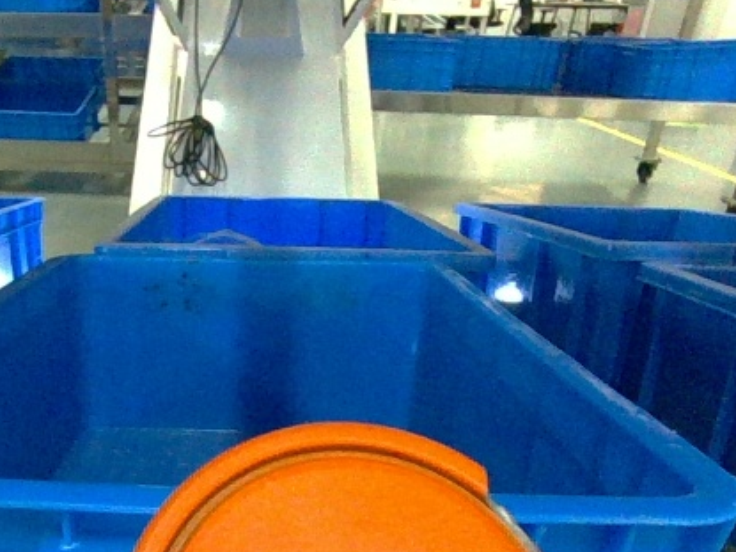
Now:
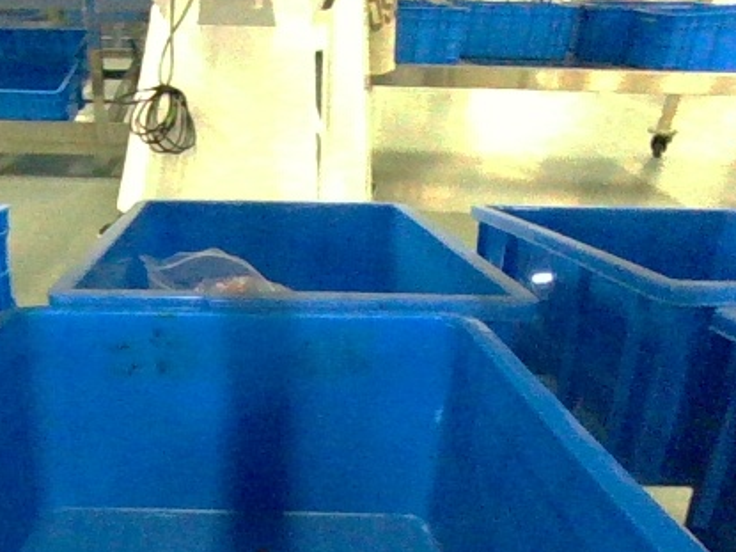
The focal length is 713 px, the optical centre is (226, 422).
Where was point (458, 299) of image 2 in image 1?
[429, 253]
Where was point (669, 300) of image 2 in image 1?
[606, 257]
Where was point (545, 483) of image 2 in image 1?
[485, 359]
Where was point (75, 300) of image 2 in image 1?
[116, 250]
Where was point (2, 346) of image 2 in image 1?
[61, 279]
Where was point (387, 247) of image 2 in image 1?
[377, 231]
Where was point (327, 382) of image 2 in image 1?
[322, 318]
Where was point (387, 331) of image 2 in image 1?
[372, 274]
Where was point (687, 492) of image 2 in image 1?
hidden
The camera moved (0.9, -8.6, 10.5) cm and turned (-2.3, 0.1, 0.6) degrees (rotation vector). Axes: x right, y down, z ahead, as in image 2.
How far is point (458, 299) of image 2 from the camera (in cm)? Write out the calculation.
Match in image 1: (429, 253)
Lens distortion: small
Corrected for the turn = (429, 253) rotated by (2.3, -0.1, -0.6) degrees = (428, 220)
Parallax in y = 220 − 299 = -79 px
Pixels from centre = 220 − 422 = -202 px
Depth = (focal length × move down − pixels from centre × move ahead) / parallax = (713 × (-8.6) − (-202) × 10.5) / (-79) = (-6131.8 − (-2121)) / (-79) = -4010.8 / (-79) = 50.8 cm
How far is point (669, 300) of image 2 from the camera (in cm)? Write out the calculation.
Match in image 1: (606, 257)
Lens distortion: small
Corrected for the turn = (606, 257) rotated by (2.3, -0.1, -0.6) degrees = (606, 223)
Parallax in y = 223 − 300 = -77 px
Pixels from centre = 223 − 422 = -199 px
Depth = (focal length × move down − pixels from centre × move ahead) / parallax = (713 × (-8.6) − (-199) × 10.5) / (-77) = (-6131.8 − (-2089.5)) / (-77) = -4042.3 / (-77) = 52.5 cm
